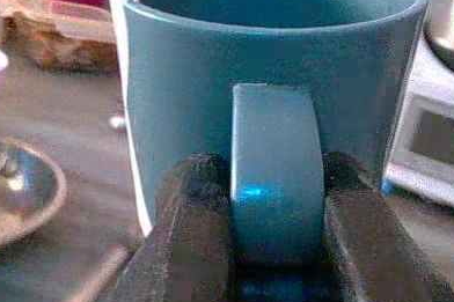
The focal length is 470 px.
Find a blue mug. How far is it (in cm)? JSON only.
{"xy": [265, 61], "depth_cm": 8.8}
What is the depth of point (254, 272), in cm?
7.6
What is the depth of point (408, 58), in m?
0.11
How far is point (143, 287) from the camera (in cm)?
5.9
